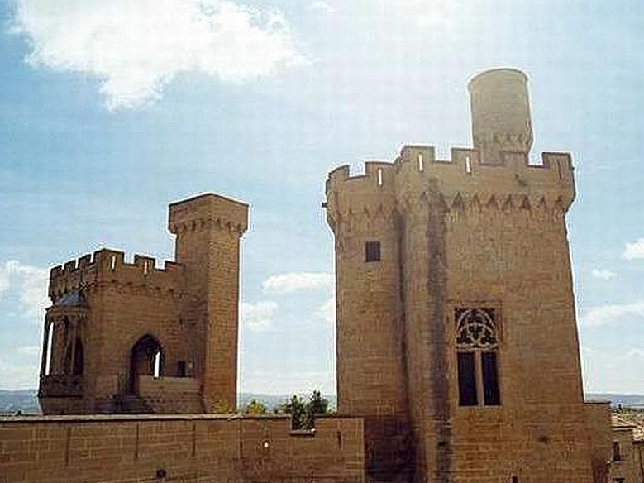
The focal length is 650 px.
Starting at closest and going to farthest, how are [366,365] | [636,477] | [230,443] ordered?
1. [230,443]
2. [366,365]
3. [636,477]

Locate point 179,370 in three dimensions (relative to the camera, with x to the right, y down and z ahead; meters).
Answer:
(-6.29, 5.72, 28.85)

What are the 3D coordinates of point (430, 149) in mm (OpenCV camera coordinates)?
(2986, -2541, 18013)

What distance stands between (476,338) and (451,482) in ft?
11.9

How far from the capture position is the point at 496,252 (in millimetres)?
17521

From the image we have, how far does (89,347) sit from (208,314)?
5.14 meters

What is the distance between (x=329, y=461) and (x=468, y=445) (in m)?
3.51

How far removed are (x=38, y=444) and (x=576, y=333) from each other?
43.5 feet

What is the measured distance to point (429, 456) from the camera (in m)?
15.9

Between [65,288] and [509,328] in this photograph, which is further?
[65,288]

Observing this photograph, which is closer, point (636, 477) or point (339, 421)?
point (339, 421)

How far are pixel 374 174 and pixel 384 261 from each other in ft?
8.73

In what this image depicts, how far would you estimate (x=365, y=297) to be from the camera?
18381 mm

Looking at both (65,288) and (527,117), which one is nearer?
(527,117)

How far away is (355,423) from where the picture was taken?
50.7 ft

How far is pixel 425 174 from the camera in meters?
17.7

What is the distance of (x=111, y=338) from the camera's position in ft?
88.4

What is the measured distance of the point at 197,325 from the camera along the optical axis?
29.3 metres

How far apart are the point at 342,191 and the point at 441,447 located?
771 centimetres

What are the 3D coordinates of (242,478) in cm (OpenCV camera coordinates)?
(-184, 550, 1515)

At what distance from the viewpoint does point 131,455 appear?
12656mm

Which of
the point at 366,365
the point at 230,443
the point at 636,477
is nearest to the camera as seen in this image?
the point at 230,443

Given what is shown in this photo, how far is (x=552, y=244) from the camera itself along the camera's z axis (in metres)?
18.0
